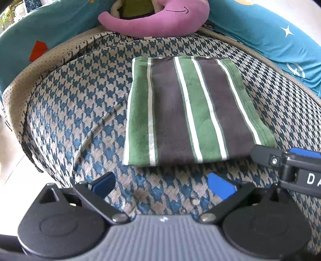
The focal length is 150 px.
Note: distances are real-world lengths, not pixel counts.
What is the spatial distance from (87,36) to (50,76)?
0.417ft

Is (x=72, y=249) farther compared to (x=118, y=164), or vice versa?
(x=118, y=164)

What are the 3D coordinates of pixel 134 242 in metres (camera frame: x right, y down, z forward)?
(-0.012, 0.039, 0.047)

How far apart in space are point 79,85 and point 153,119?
0.157 meters

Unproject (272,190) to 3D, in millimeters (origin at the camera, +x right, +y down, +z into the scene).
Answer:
(70, 33, 75)

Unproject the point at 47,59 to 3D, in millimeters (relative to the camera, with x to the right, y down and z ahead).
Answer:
(-247, -168, 213)

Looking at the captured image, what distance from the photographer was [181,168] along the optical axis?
172 mm

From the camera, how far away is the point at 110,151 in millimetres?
176

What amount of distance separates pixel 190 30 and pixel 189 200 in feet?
1.219

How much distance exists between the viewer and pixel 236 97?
196mm

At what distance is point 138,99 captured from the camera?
179 millimetres

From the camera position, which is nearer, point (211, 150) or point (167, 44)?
point (211, 150)

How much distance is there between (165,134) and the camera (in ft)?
0.556

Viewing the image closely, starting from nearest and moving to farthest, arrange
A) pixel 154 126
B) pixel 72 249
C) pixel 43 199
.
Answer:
1. pixel 72 249
2. pixel 43 199
3. pixel 154 126

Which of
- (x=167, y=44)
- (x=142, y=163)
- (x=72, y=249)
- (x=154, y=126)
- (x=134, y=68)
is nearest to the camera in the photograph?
(x=72, y=249)

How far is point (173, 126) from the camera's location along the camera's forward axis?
17.6cm

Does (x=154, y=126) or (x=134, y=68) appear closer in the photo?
(x=154, y=126)

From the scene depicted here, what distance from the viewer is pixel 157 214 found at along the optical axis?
0.148 m

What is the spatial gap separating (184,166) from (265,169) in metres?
0.122

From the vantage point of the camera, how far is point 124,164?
15.5 cm

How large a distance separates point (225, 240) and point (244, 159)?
0.161m

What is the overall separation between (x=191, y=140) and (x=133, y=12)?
1.417ft

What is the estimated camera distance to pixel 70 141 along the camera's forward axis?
0.591 ft
